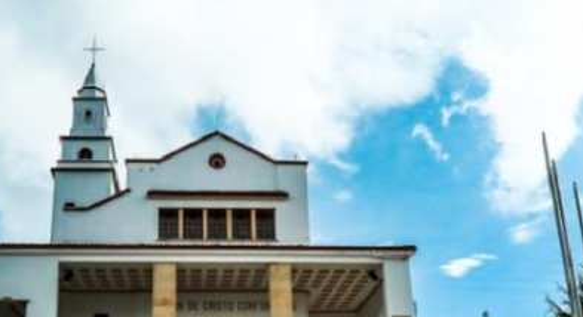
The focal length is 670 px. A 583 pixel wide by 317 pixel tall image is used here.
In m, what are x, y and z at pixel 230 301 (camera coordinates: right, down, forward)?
(-2.24, 5.31, 24.47)

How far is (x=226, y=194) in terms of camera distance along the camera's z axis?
25131 mm

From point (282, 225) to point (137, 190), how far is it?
221 inches

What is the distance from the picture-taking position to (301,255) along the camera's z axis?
831 inches

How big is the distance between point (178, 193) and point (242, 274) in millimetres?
4151

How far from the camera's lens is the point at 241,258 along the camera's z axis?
2075 centimetres

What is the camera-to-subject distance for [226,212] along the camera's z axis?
25.1m

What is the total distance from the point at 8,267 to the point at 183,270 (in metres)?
5.75

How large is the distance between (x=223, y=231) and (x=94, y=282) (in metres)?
5.10

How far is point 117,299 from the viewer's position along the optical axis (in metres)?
23.8

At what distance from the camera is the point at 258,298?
24.7m

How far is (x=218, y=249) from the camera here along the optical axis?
20731 millimetres

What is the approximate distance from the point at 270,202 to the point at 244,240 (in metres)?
1.85

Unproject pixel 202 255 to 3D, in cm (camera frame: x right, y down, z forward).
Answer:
(-277, 304, 2059)

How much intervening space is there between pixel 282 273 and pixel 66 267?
22.8 ft

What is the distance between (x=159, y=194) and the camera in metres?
24.6

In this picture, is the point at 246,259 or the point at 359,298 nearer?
the point at 246,259

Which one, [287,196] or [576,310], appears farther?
[287,196]

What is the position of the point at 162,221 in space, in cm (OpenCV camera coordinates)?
(-482, 237, 2462)

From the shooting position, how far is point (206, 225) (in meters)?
24.6

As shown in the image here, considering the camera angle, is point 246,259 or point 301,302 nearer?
point 246,259
